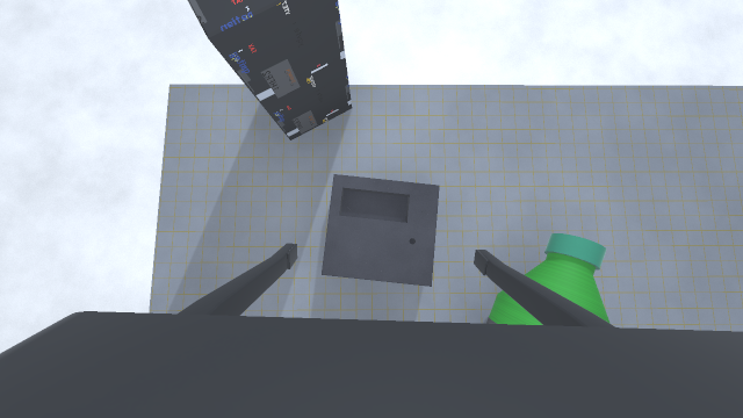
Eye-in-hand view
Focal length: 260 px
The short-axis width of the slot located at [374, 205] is 2 cm.
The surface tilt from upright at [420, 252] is 90 deg.
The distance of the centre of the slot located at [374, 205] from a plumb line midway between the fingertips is 3 cm.
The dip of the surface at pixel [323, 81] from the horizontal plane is 90 deg.
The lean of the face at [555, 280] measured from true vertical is 36 deg.
